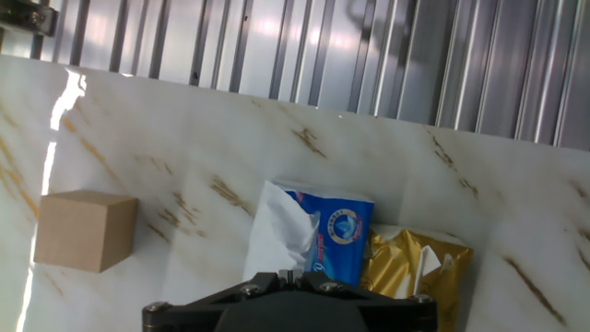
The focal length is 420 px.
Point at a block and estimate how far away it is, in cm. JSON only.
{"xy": [87, 218], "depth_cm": 34.2}
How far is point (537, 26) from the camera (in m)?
0.406
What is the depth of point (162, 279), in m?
0.409
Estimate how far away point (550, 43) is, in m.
0.406
